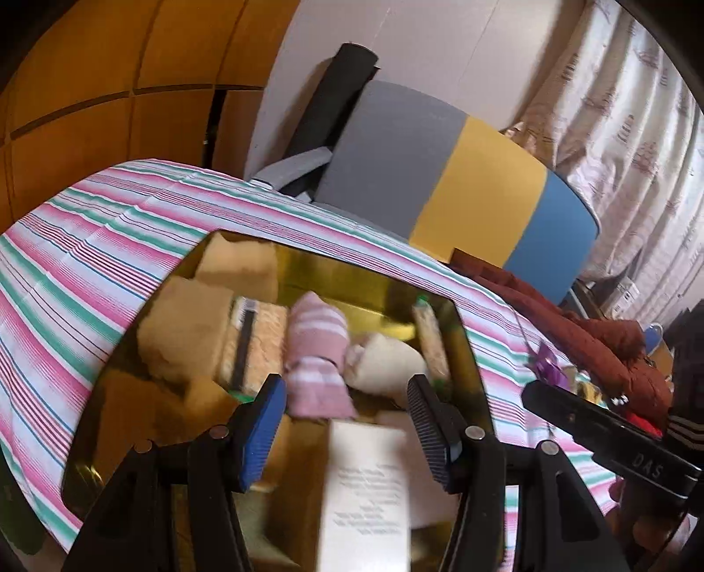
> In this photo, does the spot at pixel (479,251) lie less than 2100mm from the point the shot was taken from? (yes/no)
yes
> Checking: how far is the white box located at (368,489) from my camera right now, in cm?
12.2cm
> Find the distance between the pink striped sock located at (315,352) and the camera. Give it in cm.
19.7cm
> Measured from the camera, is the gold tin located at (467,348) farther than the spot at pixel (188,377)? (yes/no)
yes
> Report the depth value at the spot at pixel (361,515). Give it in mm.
109mm
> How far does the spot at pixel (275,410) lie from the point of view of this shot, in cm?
10.1cm
